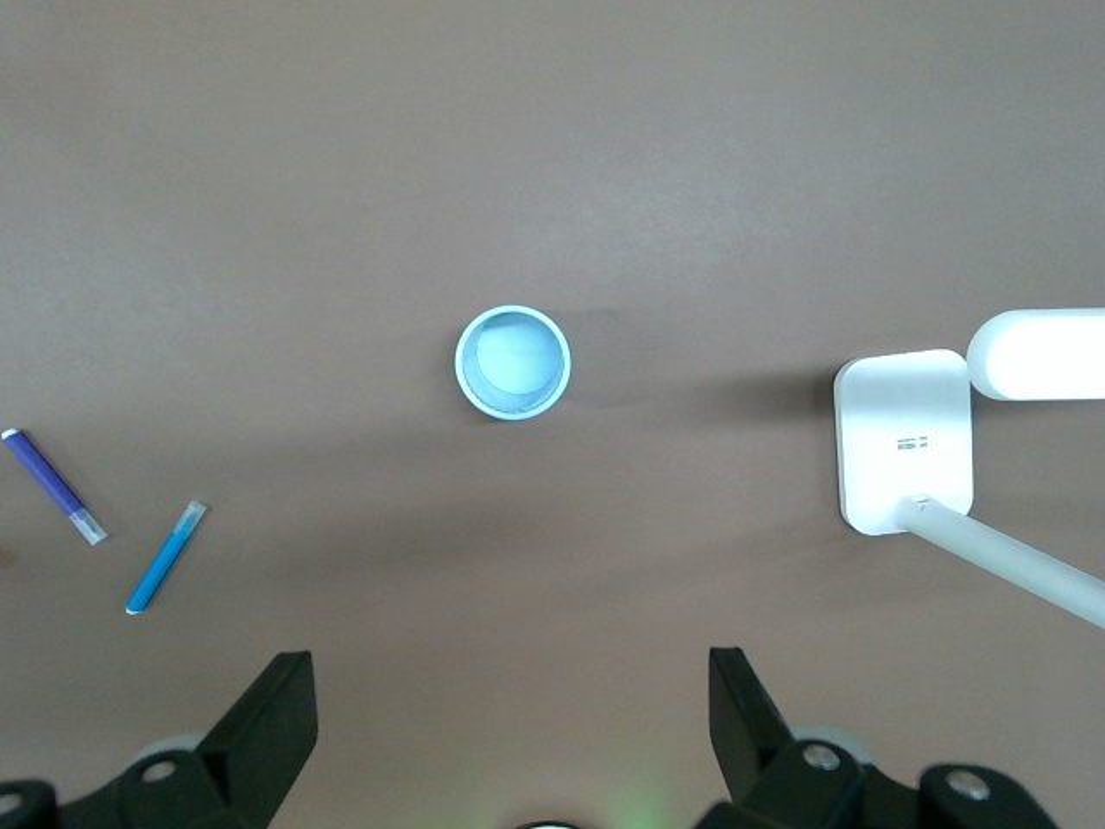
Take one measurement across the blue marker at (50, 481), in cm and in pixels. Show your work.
Actual size ≈ 13.2 cm
Edge pixels: (8, 430), (99, 540)
Apparent size = √((99 − 8)² + (540 − 430)²) = 143 px
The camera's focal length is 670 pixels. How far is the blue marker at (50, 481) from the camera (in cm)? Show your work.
Depth = focal length × actual size ÷ apparent size = 670 × 13.2 ÷ 143 = 61.8 cm
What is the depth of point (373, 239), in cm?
60.0
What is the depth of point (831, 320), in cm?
60.5
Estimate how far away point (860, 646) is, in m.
0.655
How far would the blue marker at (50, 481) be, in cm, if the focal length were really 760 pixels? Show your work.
Depth = focal length × actual size ÷ apparent size = 760 × 13.2 ÷ 143 = 70.2 cm
